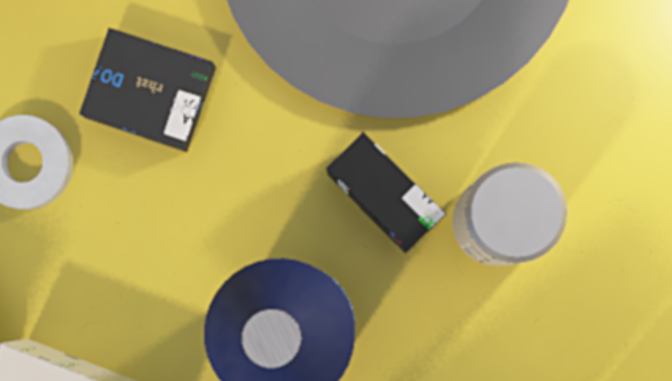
[request] So how far away from us is the spot at (356, 187) in this picture?
[reply] About 969 millimeters.
[request] Range to the spot at (348, 16)?
[reply] About 1039 millimeters.
[request] What is the distance between the camera and the spot at (560, 8)?
[reply] About 1026 millimeters.
[request] Give me the depth of the spot at (615, 310).
[reply] About 1025 millimeters.
